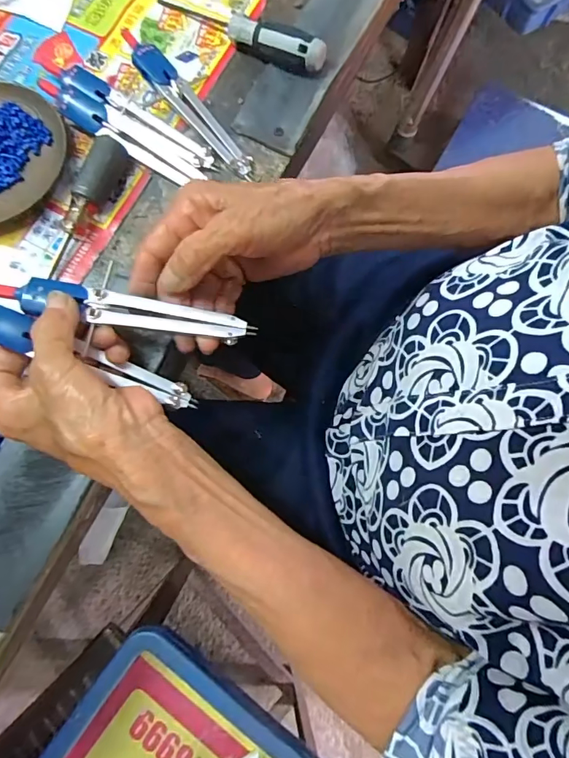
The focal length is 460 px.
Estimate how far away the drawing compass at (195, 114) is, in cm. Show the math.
Endpoints: (123, 30), (248, 180)
Actual size: about 14.6 cm
Size in pixels = sqrt((248 - 123)^2 + (180 - 30)^2) = 195 px
Distance from the camera = focal length * actual size / size in pixels = 460 * 14.6 / 195 = 34.4 cm
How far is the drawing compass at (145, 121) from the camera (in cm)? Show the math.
Endpoints: (61, 71), (208, 169)
Actual size: about 13.2 cm
Size in pixels = sqrt((208 - 61)^2 + (169 - 71)^2) = 177 px
Distance from the camera = focal length * actual size / size in pixels = 460 * 13.2 / 177 = 34.3 cm
